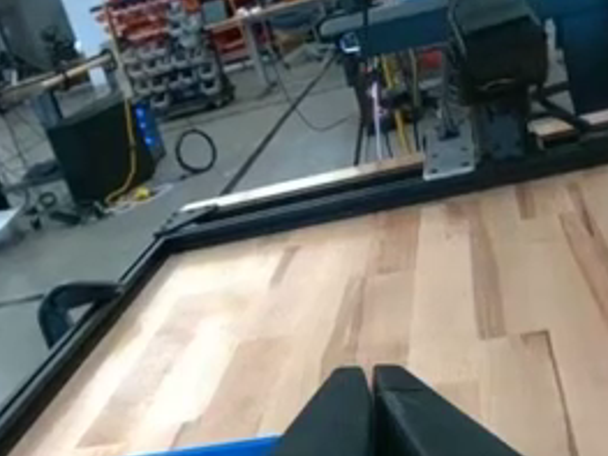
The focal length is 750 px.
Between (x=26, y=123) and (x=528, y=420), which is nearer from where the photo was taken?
(x=528, y=420)

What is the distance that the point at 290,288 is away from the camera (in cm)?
62.6

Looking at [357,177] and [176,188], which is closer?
[357,177]

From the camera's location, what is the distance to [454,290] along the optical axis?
54.4 centimetres

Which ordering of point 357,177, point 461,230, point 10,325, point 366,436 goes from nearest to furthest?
1. point 366,436
2. point 461,230
3. point 357,177
4. point 10,325

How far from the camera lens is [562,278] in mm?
514

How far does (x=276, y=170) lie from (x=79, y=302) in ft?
10.35

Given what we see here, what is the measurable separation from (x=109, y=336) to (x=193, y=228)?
0.666ft

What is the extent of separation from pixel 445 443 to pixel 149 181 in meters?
4.58

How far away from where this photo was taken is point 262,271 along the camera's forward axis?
0.68 m

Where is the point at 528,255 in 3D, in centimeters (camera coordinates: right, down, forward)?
(16.7, 2.1, 55.9)

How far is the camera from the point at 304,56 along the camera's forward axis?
5429mm

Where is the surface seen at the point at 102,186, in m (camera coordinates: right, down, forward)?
(-1.172, -0.239, 4.371)

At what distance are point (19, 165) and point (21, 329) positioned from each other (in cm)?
195.8

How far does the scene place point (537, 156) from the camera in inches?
27.76

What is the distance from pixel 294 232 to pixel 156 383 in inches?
10.18

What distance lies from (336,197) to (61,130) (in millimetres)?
3713

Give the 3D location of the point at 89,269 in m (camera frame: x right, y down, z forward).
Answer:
(-1.006, 0.197, 3.491)

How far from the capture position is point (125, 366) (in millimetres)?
575

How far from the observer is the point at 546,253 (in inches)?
21.84

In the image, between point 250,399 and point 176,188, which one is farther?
point 176,188

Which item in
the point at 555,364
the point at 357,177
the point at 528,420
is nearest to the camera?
the point at 528,420

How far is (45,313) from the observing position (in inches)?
26.55
